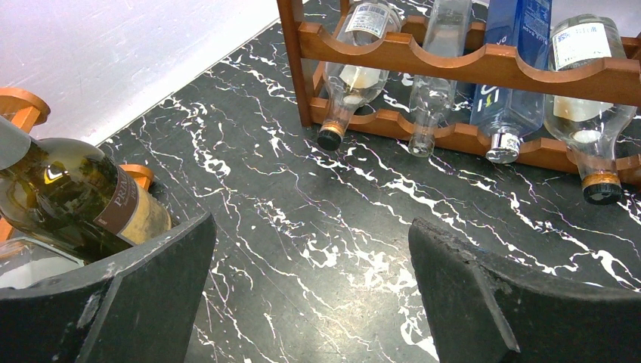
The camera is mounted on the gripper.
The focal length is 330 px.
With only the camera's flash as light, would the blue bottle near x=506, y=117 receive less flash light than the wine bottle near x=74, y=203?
yes
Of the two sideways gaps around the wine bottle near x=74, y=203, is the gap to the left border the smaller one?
yes
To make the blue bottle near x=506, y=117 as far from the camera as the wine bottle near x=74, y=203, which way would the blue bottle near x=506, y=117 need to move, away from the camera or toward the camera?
toward the camera
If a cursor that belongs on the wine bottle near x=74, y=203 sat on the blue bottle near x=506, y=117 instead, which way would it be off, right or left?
right
